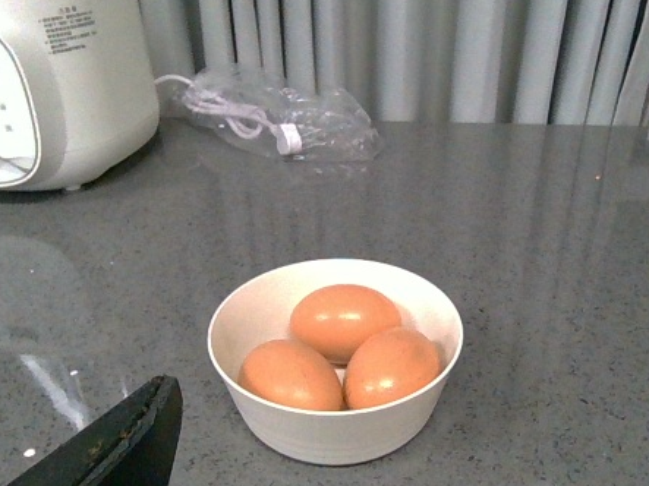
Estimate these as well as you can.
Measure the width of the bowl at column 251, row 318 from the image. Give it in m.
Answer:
Around 0.108 m.
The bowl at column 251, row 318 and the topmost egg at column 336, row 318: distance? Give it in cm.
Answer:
Around 4.4 cm.
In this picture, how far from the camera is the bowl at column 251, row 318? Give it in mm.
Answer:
Around 296 mm.
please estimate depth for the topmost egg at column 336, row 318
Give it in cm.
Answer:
Around 29.2 cm.
